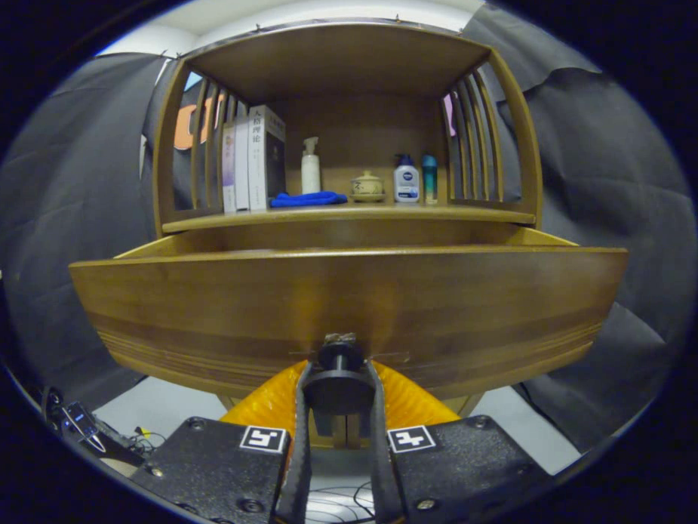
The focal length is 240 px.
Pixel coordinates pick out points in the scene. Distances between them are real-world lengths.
distance from point [239, 139] to point [442, 134] is roughly forty-nine centimetres
Checking point [239, 139] against point [451, 342], the one with less depth is point [451, 342].
Between point [241, 205] and point [392, 124], the one that lies farther from the camera is point [392, 124].
A straight line from point [445, 302] to point [451, 342] would be four centimetres long.
From the lens, point [445, 302] is about thirteen centimetres away.
Measured in 3D, the distance from point [374, 96] to point [241, 205] is forty-seven centimetres.
The picture puts point [374, 96] at a depth of forty-nine centimetres.
